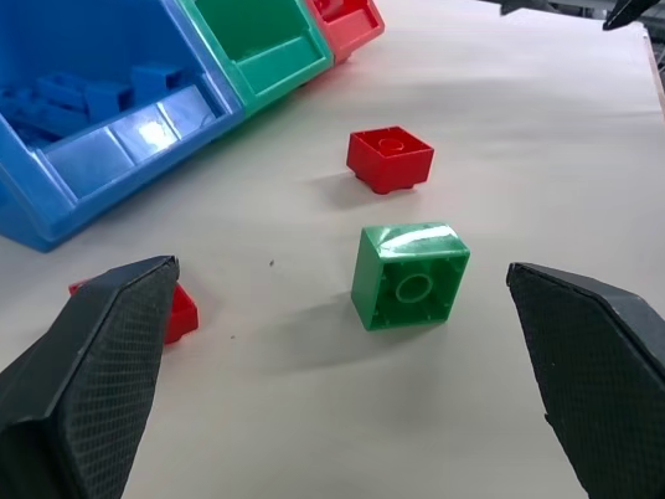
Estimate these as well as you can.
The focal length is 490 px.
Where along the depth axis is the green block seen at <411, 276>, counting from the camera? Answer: The depth is 16.2 cm.
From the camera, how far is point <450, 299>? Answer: 17.5 cm.
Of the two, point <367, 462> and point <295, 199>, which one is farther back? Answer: That would be point <295, 199>.
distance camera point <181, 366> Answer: Depth: 15.2 cm.
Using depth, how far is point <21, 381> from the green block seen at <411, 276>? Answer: Straight line: 12.2 cm.
